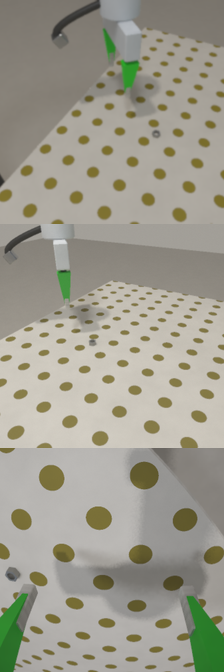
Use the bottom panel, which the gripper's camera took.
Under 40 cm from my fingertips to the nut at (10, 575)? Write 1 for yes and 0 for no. 1
